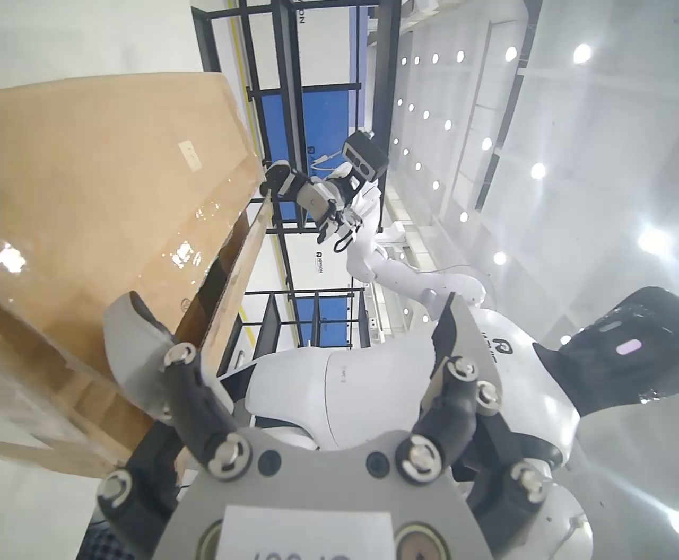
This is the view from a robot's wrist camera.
Depth check: which is nearer the camera, point [199, 193] or the box at pixel [118, 186]?
Answer:
box at pixel [118, 186]
If you measured from the camera, how much farther would point [427, 162] be than point [299, 278] in centimetres? Leave out the unit.
Answer:
165.6
farther from camera: point [479, 199] or point [192, 54]?
Answer:
point [479, 199]
How far is the box at pixel [118, 186] away from point [479, 199] in centimetres? Leave out the unit.
Answer:
553.7
Compare the depth of point [166, 480] and point [270, 318]. Which is farther?
Answer:
point [270, 318]
